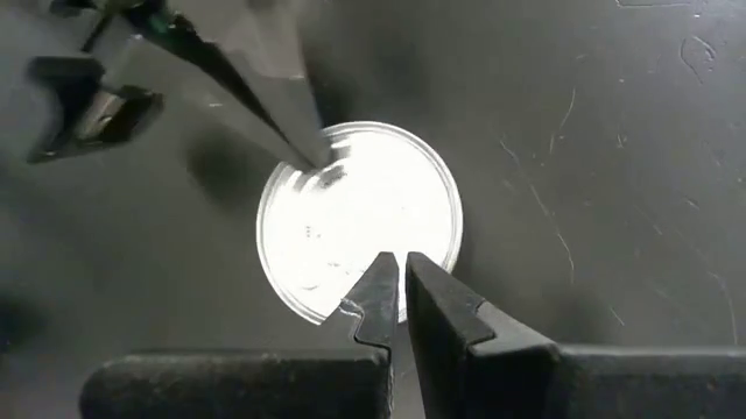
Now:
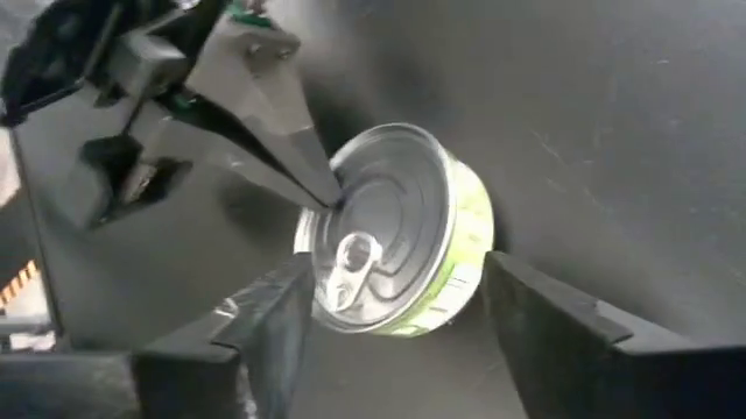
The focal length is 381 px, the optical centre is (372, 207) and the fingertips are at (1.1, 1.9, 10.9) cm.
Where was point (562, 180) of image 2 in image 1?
[517, 183]
